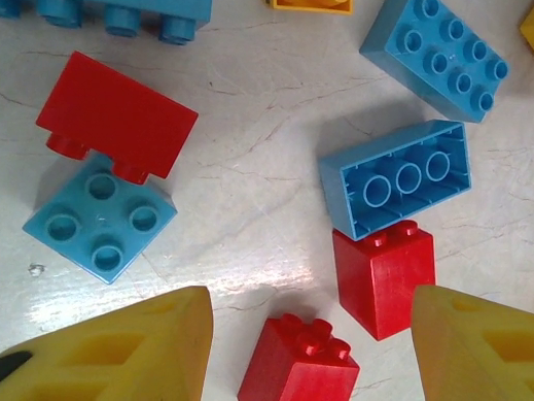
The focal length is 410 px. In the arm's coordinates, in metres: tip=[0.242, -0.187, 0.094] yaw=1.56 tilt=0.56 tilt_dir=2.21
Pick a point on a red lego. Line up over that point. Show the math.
Red lego: at (298, 364)
Where the gripper would land: (222, 221)
Gap right in the picture ≈ 0.020 m
Gap up in the picture ≈ -0.050 m
Picture right, in the arm's axes = (cos(yaw), sin(yaw)) = (cos(1.56), sin(1.56)) = (0.011, 1.000)
Picture up, in the arm's axes = (-sin(yaw), cos(yaw)) = (-1.000, 0.011)
Move = gap right × picture right + gap up × picture up = 0.020 × (0.011, 1.000) + (-0.050) × (-1.000, 0.011) = (0.050, 0.019) m
New position = tip + move = (0.242, -0.187) + (0.050, 0.019) = (0.292, -0.168) m
Length of the move = √(0.050² + 0.019²) = 0.053 m
Lined up to begin with (within 0.02 m)? 0.053 ≥ 0.02, so no
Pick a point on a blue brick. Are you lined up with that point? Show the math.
Blue brick: at (418, 40)
Where the gripper would land: (222, 221)
Gap right in the picture ≈ 0.074 m
Gap up in the picture ≈ 0.071 m
Picture right, in the arm's axes = (cos(yaw), sin(yaw)) = (cos(1.56), sin(1.56)) = (0.011, 1.000)
Picture up, in the arm's axes = (-sin(yaw), cos(yaw)) = (-1.000, 0.011)
Move = gap right × picture right + gap up × picture up = 0.074 × (0.011, 1.000) + 0.071 × (-1.000, 0.011) = (-0.070, 0.075) m
New position = tip + move = (0.242, -0.187) + (-0.070, 0.075) = (0.172, -0.112) m
Length of the move = √((-0.070)² + 0.075²) = 0.103 m
Lined up (within 0.02 m)? 0.103 ≥ 0.02, so no
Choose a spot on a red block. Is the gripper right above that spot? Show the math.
Red block: at (98, 109)
Where the gripper would land: (222, 221)
Gap right in the picture ≈ -0.041 m
Gap up in the picture ≈ 0.046 m
Picture right, in the arm's axes = (cos(yaw), sin(yaw)) = (cos(1.56), sin(1.56)) = (0.011, 1.000)
Picture up, in the arm's axes = (-sin(yaw), cos(yaw)) = (-1.000, 0.011)
Move = gap right × picture right + gap up × picture up = -0.041 × (0.011, 1.000) + 0.046 × (-1.000, 0.011) = (-0.046, -0.040) m
New position = tip + move = (0.242, -0.187) + (-0.046, -0.040) = (0.196, -0.227) m
Length of the move = √((-0.046)² + (-0.040)²) = 0.061 m
Lined up (within 0.02 m)? 0.061 ≥ 0.02, so no
